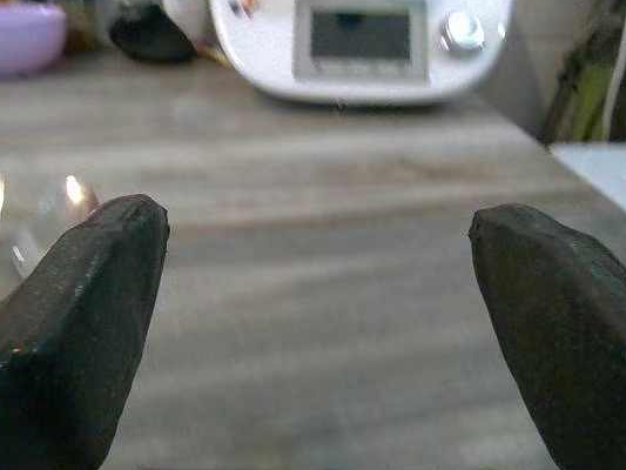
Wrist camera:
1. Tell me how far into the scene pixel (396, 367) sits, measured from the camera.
I'd say 19 cm.
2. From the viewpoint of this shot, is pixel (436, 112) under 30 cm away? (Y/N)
N
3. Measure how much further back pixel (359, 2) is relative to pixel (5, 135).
By about 6 cm.
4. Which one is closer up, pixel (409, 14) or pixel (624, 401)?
That would be pixel (624, 401).
